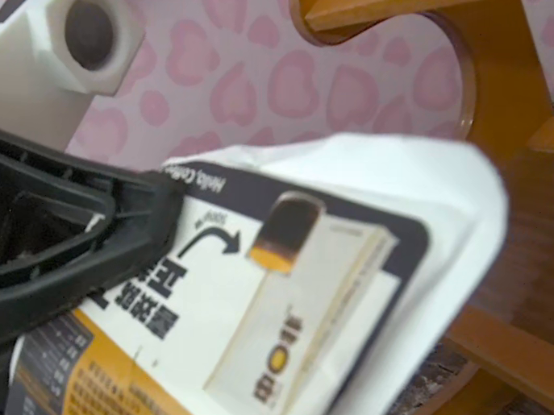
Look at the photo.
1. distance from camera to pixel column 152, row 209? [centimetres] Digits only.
10.4
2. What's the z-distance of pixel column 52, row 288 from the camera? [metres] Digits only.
0.102
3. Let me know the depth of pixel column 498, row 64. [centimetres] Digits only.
33.7
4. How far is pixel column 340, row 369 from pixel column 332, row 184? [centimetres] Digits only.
2.8
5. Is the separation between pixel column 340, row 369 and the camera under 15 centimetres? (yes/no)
Yes.
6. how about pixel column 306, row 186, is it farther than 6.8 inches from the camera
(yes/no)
No.
